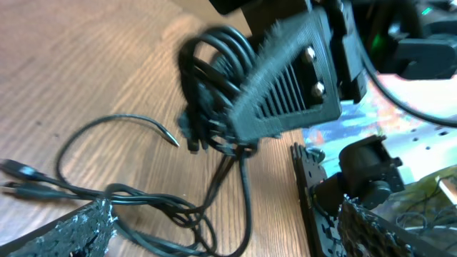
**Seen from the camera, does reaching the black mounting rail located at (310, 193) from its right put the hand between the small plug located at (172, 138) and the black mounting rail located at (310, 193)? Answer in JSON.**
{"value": "no"}

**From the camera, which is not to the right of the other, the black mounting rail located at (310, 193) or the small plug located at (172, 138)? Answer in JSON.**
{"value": "the small plug"}

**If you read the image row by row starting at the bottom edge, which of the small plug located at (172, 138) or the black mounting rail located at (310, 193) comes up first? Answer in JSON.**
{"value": "the black mounting rail"}

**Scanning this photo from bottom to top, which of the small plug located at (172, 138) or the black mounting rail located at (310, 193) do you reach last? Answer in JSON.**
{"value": "the small plug"}

